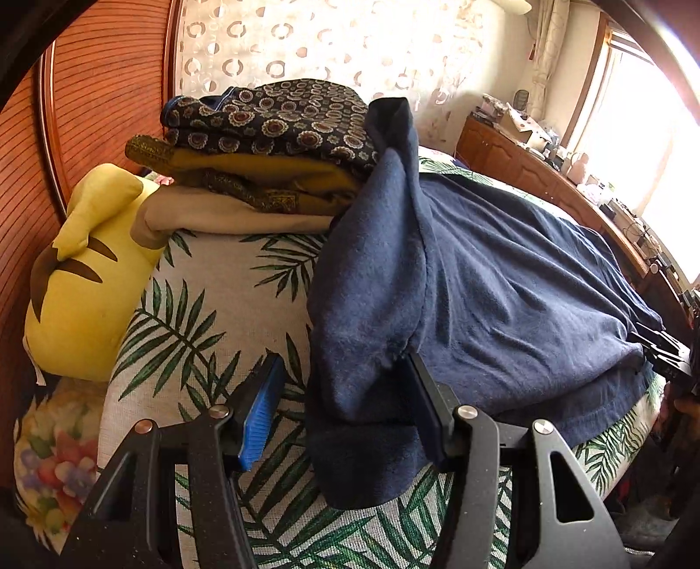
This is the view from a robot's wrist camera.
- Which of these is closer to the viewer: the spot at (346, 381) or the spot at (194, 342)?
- The spot at (346, 381).
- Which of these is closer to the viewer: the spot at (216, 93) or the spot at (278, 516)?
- The spot at (278, 516).
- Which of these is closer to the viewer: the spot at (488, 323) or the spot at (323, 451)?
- The spot at (323, 451).
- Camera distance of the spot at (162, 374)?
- Roughly 11.0 cm.
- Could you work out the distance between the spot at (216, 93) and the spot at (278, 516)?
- Roughly 225.3 cm.
